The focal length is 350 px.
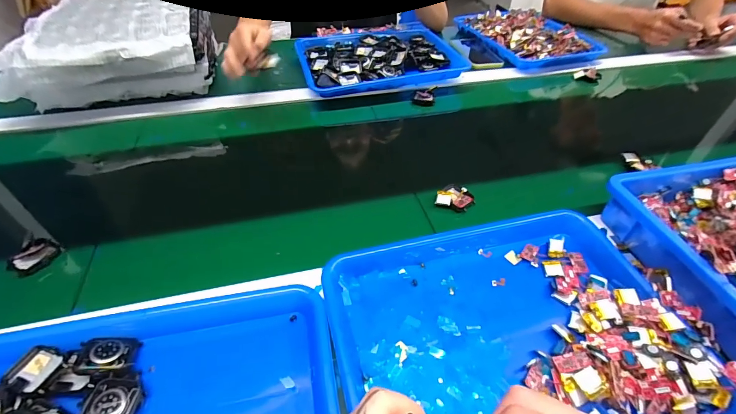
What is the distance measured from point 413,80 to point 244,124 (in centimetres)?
35.5

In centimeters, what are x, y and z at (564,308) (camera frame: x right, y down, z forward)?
(20.6, 10.6, 37.2)

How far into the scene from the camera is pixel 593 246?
1.377ft

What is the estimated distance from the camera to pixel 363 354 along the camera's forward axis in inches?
13.06

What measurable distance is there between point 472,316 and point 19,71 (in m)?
0.74

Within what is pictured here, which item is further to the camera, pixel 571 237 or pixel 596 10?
pixel 596 10

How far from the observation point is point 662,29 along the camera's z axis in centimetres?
80.9

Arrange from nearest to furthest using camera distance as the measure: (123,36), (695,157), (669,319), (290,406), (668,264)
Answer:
(290,406), (669,319), (668,264), (123,36), (695,157)

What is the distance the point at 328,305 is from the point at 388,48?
0.58m

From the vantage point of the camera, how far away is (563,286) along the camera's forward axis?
1.260ft

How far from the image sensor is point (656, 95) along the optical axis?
1188 mm

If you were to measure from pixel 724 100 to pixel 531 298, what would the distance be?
3.866ft

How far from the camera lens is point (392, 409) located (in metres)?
0.19

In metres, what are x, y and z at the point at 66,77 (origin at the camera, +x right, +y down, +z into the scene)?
(-0.478, -0.205, 0.562)

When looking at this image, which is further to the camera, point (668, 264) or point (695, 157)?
point (695, 157)

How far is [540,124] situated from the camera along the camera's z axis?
1373 mm

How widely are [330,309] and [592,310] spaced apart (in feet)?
0.86

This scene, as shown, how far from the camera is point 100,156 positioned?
2.157 ft

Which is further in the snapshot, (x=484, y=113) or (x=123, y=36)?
(x=484, y=113)

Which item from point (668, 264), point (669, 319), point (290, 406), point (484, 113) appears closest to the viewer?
point (290, 406)

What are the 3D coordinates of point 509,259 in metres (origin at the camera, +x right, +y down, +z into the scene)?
(0.166, 0.062, 0.416)

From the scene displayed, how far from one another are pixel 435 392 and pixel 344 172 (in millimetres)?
941

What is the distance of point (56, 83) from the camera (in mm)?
562
